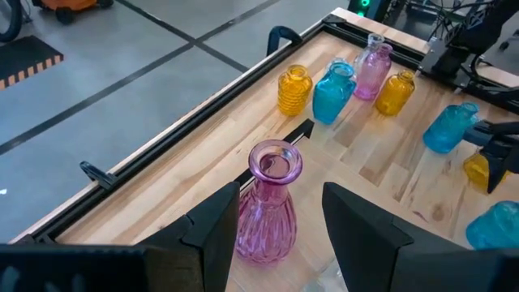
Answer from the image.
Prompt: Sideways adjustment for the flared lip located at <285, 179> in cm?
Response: right by 0.5

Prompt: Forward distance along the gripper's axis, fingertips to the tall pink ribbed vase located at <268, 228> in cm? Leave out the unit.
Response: 8.1

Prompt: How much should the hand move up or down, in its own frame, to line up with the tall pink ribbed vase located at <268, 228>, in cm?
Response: down by 7.8

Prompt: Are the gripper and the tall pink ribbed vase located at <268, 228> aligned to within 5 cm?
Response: No

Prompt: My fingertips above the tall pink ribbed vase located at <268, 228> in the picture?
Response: Yes

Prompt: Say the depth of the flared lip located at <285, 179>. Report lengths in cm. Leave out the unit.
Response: 16.6

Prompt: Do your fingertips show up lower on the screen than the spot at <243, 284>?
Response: No

